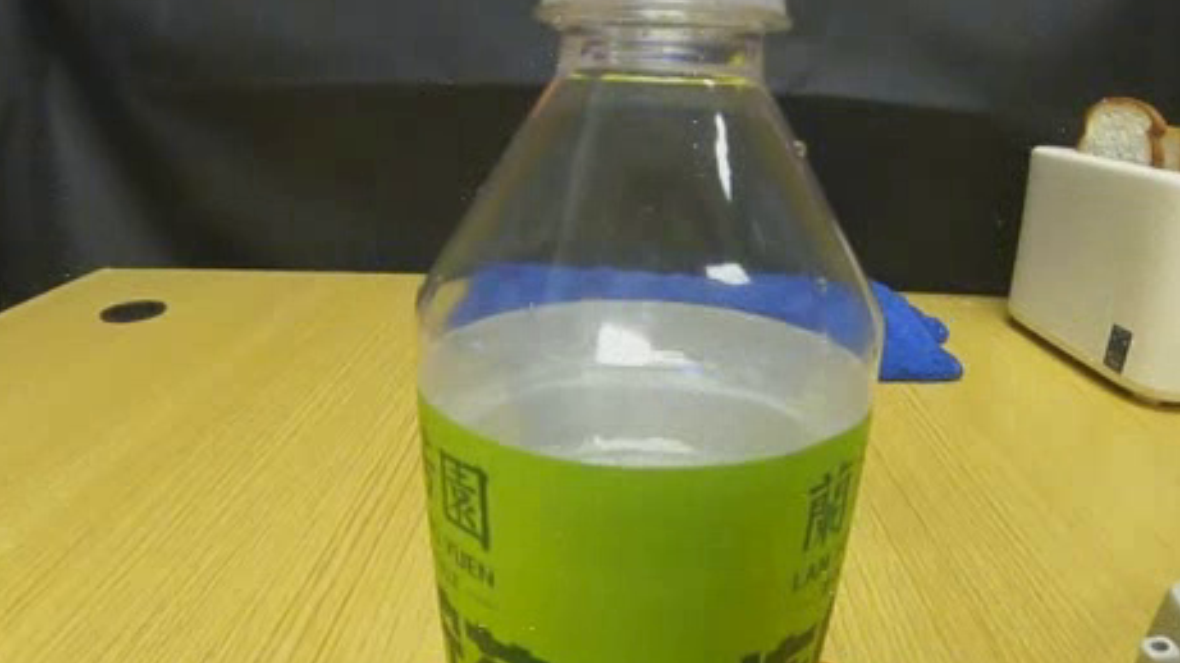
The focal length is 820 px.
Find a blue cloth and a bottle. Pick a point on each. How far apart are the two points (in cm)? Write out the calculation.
Blue cloth: at (502, 287), depth ≈ 8.8 cm
Bottle: at (651, 326), depth ≈ 8.4 cm
Difference in the image plane ≈ 1.7 cm
Depth difference = 8.8 - 8.4 = 0.4 cm
Total distance = √(difference in the image plane² + depth difference²) = √(1.7² + 0.4²) = 1.7 cm
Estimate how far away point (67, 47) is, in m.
0.61
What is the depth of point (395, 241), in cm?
66.5
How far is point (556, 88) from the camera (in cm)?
9.5
